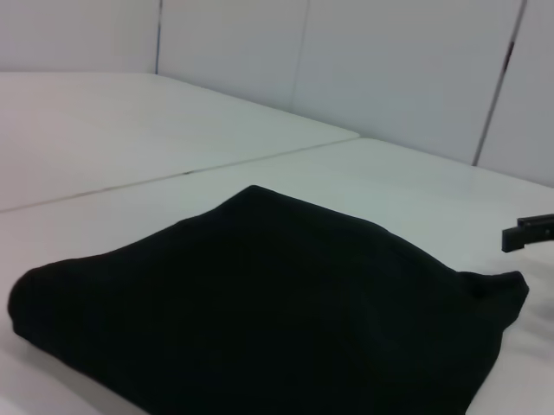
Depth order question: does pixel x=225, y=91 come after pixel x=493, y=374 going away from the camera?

Yes.

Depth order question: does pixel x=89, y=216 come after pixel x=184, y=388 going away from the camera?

Yes.

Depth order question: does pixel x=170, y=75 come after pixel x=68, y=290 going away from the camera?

Yes.

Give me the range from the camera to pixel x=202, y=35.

112.0 cm.

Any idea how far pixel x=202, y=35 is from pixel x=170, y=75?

12.8 cm.

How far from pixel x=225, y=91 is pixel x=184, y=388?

92.7 cm.

